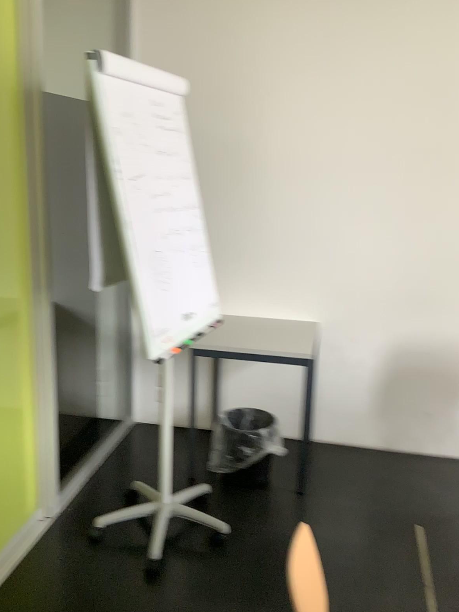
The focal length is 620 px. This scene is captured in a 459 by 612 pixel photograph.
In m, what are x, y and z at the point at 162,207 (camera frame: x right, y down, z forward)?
(-0.26, -0.38, 2.45)

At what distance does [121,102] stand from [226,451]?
1790 mm

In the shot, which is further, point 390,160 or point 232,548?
point 390,160

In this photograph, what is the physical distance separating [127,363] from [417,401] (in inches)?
67.9

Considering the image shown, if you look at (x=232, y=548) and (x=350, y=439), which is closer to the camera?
(x=232, y=548)

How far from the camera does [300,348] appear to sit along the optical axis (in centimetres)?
303

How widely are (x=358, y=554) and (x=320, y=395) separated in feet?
3.58

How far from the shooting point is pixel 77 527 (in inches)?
109

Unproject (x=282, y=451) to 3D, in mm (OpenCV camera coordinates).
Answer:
(300, 823, 3552)

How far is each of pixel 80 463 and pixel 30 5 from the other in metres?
2.14

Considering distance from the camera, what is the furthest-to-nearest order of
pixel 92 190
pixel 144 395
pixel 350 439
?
pixel 144 395
pixel 350 439
pixel 92 190

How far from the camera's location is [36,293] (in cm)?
259

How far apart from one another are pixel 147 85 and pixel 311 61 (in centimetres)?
124

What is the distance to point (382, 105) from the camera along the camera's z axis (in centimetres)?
319

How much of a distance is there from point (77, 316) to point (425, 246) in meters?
1.97

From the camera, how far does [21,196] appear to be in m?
2.47

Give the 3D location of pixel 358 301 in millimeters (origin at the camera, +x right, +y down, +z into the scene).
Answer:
(712, -23, 3442)

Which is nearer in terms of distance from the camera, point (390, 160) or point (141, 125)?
point (141, 125)

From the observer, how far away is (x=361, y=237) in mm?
3361

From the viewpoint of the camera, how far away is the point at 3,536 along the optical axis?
8.20 ft

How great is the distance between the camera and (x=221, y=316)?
3.25m

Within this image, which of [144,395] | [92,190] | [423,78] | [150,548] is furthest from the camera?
[144,395]

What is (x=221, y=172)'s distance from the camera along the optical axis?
11.3 ft
